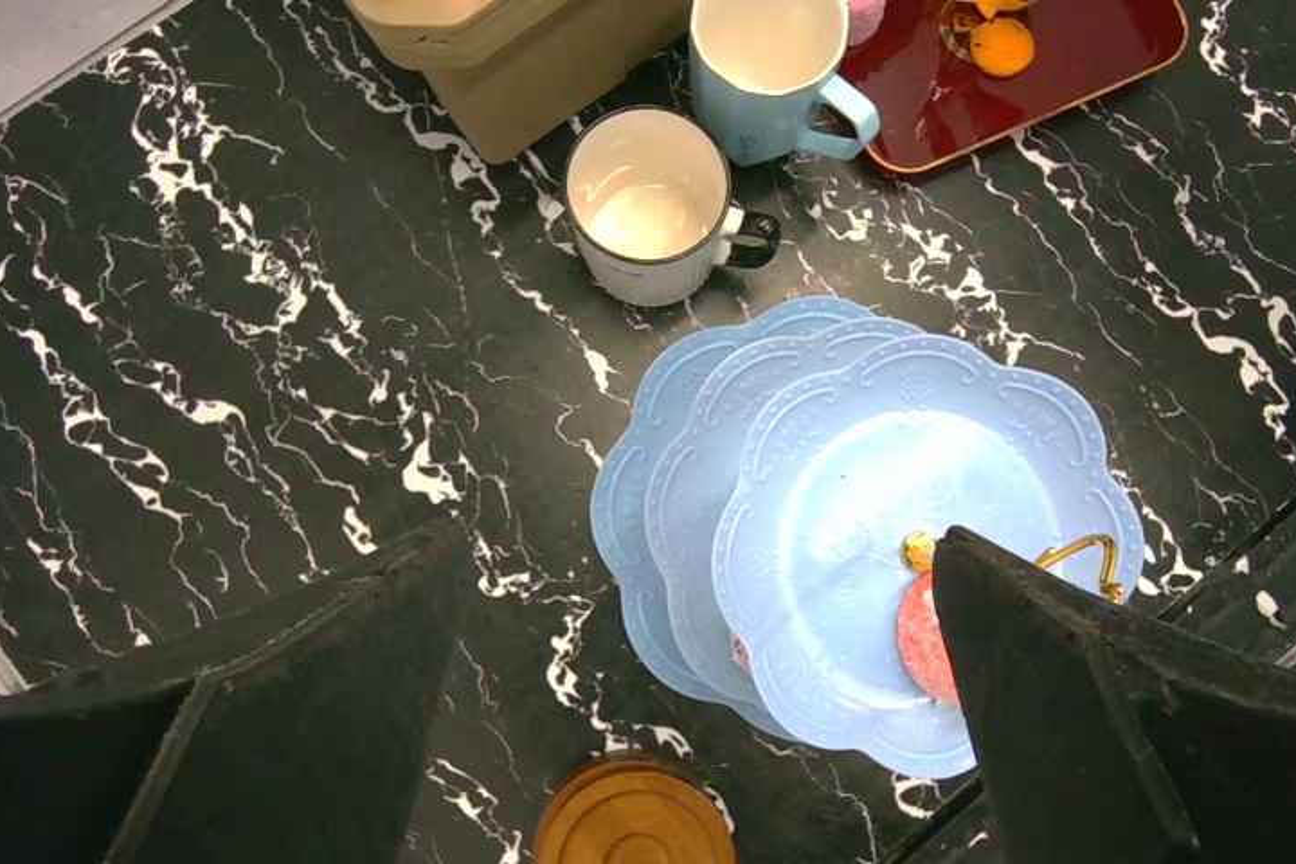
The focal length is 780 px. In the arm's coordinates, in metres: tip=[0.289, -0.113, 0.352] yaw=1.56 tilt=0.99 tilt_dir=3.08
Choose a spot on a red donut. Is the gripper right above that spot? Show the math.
Red donut: pixel (918, 638)
Spot straight below the gripper: (672, 530)
Offset right in the picture ≈ 0.085 m
Offset up in the picture ≈ -0.037 m
Picture right, in the arm's axes = (cos(yaw), sin(yaw)) = (cos(1.56), sin(1.56)) = (0.011, 1.000)
Picture up, in the arm's axes = (-sin(yaw), cos(yaw)) = (-1.000, 0.011)
Move = offset right · picture right + offset up · picture up = 0.085 · (0.011, 1.000) + (-0.037) · (-1.000, 0.011) = (0.038, 0.085) m
Target = tip + move = (0.289, -0.113) + (0.038, 0.085) = (0.327, -0.028) m
Length of the move = √(0.038² + 0.085²) = 0.093 m
Lined up (within 0.02 m)? 0.093 ≥ 0.02, so no
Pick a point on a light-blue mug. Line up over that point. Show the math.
Light-blue mug: pixel (765, 44)
Spot straight below the gripper: (672, 530)
Offset right in the picture ≈ 0.047 m
Offset up in the picture ≈ 0.252 m
Picture right, in the arm's axes = (cos(yaw), sin(yaw)) = (cos(1.56), sin(1.56)) = (0.011, 1.000)
Picture up, in the arm's axes = (-sin(yaw), cos(yaw)) = (-1.000, 0.011)
Move = offset right · picture right + offset up · picture up = 0.047 · (0.011, 1.000) + 0.252 · (-1.000, 0.011) = (-0.251, 0.050) m
Target = tip + move = (0.289, -0.113) + (-0.251, 0.050) = (0.038, -0.063) m
Length of the move = √((-0.251)² + 0.050²) = 0.256 m
Lined up to begin with (within 0.02 m)? 0.256 ≥ 0.02, so no
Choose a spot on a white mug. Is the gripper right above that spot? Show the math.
White mug: pixel (665, 229)
Spot straight below the gripper: (672, 530)
Offset right in the picture ≈ -0.005 m
Offset up in the picture ≈ 0.157 m
Picture right, in the arm's axes = (cos(yaw), sin(yaw)) = (cos(1.56), sin(1.56)) = (0.011, 1.000)
Picture up, in the arm's axes = (-sin(yaw), cos(yaw)) = (-1.000, 0.011)
Move = offset right · picture right + offset up · picture up = -0.005 · (0.011, 1.000) + 0.157 · (-1.000, 0.011) = (-0.157, -0.003) m
Target = tip + move = (0.289, -0.113) + (-0.157, -0.003) = (0.132, -0.116) m
Length of the move = √((-0.157)² + (-0.003)²) = 0.157 m
Lined up (within 0.02 m)? 0.157 ≥ 0.02, so no
